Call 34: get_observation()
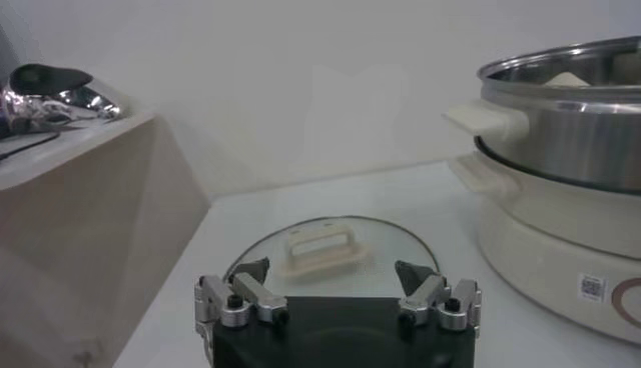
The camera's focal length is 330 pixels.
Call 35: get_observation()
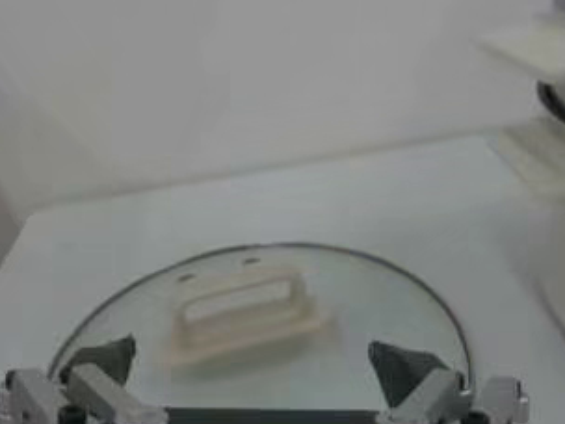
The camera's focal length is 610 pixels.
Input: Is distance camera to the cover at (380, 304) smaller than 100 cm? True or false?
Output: true
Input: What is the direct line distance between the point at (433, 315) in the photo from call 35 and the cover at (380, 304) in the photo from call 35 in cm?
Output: roughly 3.8 cm
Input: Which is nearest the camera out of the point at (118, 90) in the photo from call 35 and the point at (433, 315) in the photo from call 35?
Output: the point at (433, 315) in the photo from call 35
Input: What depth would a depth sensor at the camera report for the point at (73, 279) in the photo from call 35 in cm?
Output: roughly 52.3 cm
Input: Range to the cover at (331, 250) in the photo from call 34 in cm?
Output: roughly 41.1 cm
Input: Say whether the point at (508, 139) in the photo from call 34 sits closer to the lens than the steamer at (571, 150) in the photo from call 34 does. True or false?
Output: false
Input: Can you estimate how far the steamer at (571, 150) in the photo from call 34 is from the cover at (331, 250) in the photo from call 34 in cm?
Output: roughly 26.5 cm
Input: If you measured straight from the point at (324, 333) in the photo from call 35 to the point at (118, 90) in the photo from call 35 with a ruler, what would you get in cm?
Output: roughly 34.7 cm
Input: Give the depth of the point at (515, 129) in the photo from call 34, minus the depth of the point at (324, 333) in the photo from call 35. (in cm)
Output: -15.3 cm
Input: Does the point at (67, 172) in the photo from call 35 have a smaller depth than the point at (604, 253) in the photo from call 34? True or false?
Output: false
